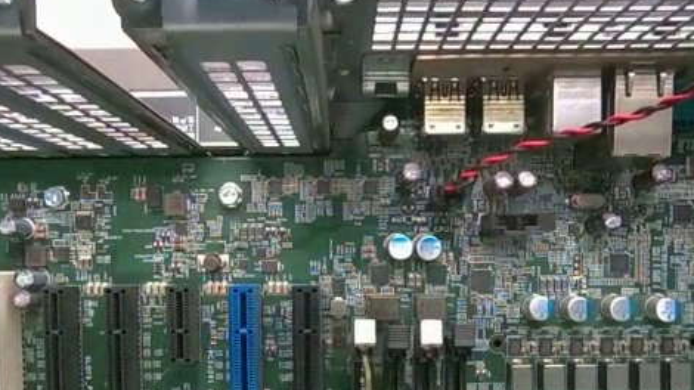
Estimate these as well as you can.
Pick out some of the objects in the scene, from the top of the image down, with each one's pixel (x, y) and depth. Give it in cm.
- metal ventilation grille: [248, 87]; 11.5 cm
- black expansion slot: [183, 300]; 18.6 cm
- silver capacitor: [617, 308]; 18.5 cm
- silver capacitor: [573, 308]; 18.5 cm
- silver capacitor: [660, 308]; 18.5 cm
- silver capacitor: [536, 308]; 18.5 cm

